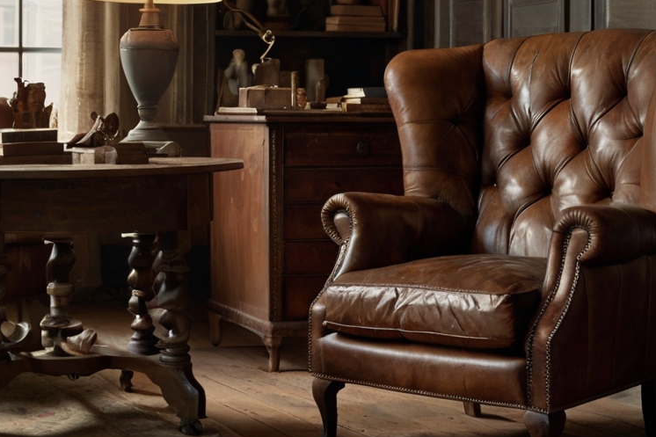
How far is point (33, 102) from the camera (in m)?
2.943
